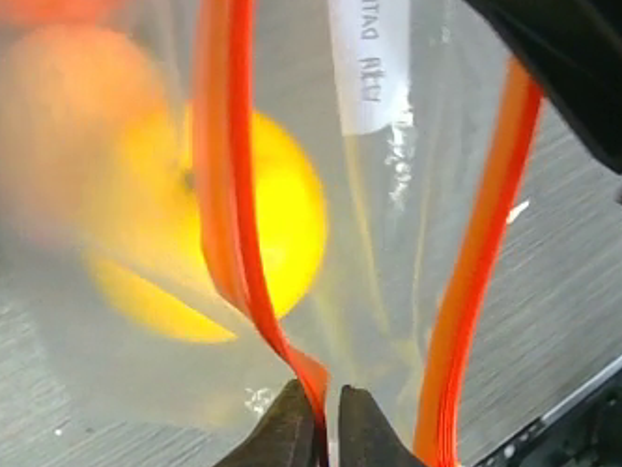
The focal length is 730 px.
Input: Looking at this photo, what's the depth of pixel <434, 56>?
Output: Around 44.9 cm.
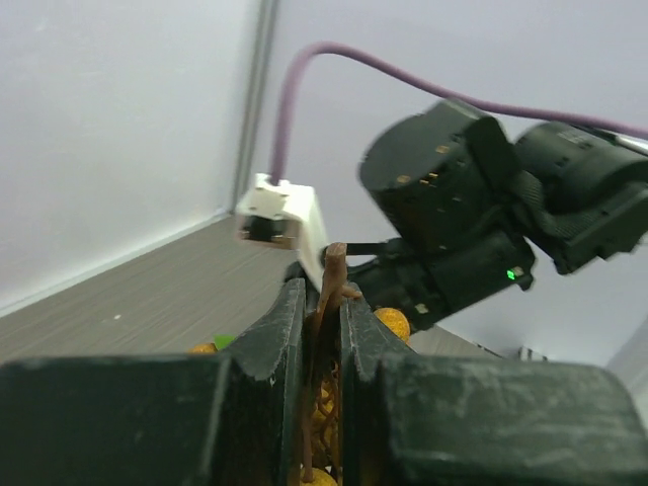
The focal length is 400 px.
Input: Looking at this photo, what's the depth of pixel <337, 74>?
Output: Around 77.3 cm.
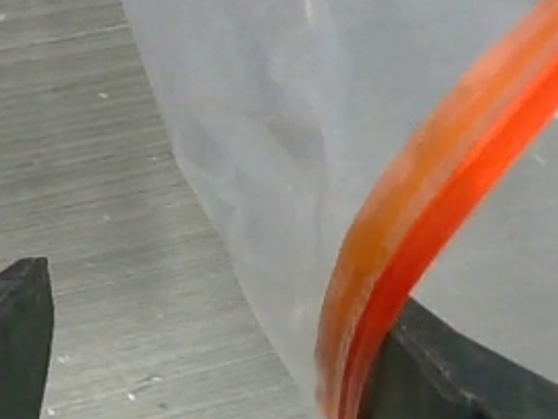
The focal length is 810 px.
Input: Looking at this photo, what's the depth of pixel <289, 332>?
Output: Around 37.2 cm.
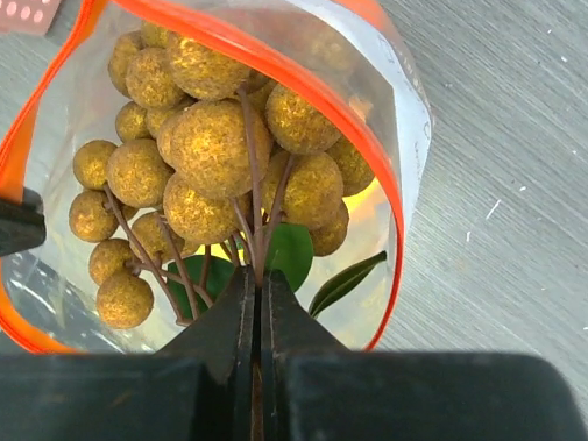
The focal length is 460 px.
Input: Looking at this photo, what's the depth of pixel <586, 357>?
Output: Around 37.3 cm.
